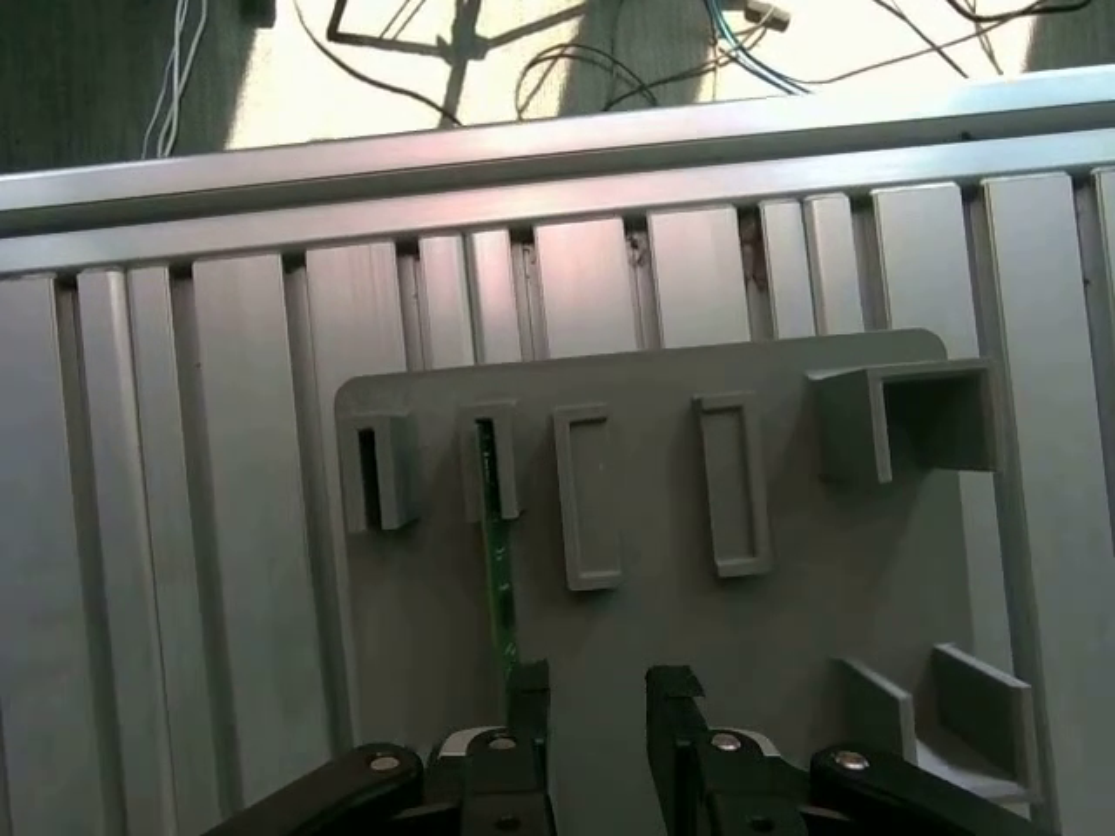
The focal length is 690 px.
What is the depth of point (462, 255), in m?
0.24
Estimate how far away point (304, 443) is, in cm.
23.8
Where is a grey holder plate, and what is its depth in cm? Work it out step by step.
Position in the image: (683, 532)
Edges: (355, 618), (964, 564)
Span in the image = sqrt((964 - 355)^2 + (618 - 564)^2) = 611 px
Real span: about 20.5 cm
Distance = focal length * real span / span in the image = 690 * 20.5 / 611 = 23.2 cm
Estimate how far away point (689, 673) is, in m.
0.14
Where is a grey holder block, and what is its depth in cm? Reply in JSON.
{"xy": [903, 417], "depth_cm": 22.8}
